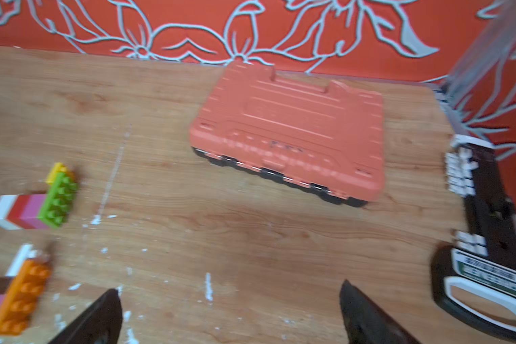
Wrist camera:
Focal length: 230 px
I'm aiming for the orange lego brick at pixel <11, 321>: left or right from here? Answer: left
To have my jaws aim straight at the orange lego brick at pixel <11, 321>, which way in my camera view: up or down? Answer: down
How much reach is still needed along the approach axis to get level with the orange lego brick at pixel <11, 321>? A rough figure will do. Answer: 3 inches
